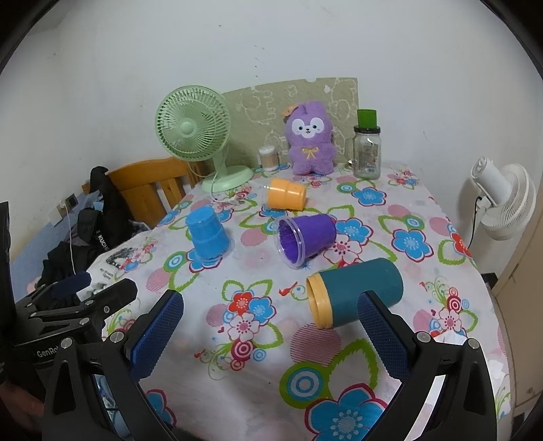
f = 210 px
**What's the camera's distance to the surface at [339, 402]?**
roughly 5.8 in

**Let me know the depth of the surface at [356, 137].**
roughly 18.3 in

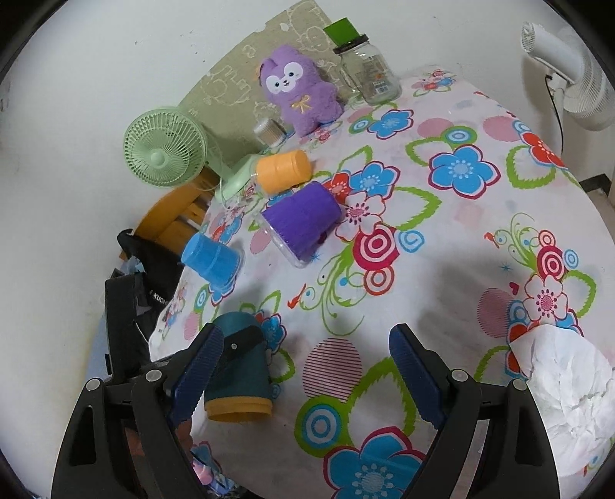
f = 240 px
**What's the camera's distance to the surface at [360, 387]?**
roughly 6.4 in

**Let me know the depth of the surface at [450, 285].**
roughly 6.2 in

